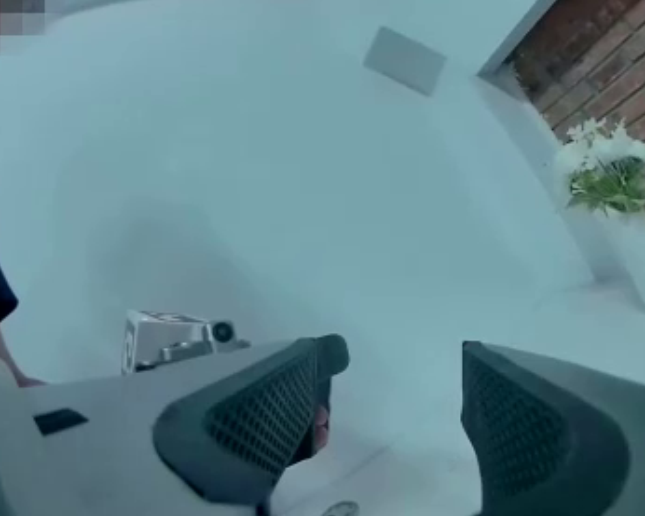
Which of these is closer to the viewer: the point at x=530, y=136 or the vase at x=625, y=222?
the vase at x=625, y=222
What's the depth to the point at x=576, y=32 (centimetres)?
35.8 centimetres
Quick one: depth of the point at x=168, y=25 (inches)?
24.8 inches
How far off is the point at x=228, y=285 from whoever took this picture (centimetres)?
53.2 centimetres
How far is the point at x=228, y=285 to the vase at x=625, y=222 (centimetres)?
65.1 centimetres
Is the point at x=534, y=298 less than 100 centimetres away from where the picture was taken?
yes
